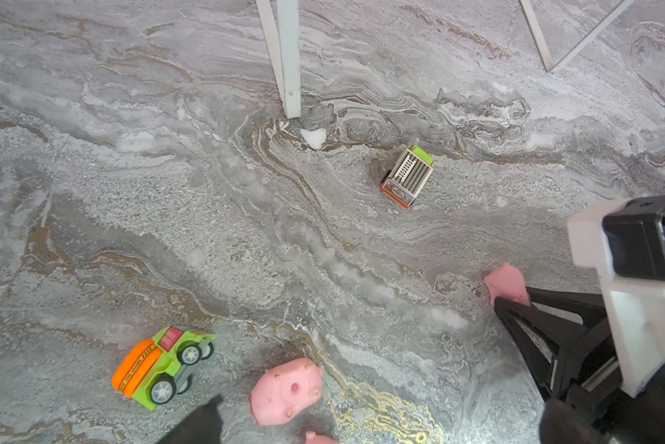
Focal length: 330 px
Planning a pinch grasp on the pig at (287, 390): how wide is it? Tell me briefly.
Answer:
The real width of the pig at (287, 390) is roughly 0.031 m.
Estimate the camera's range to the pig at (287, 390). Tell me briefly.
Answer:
From the lens, the pig at (287, 390) is about 0.208 m away.
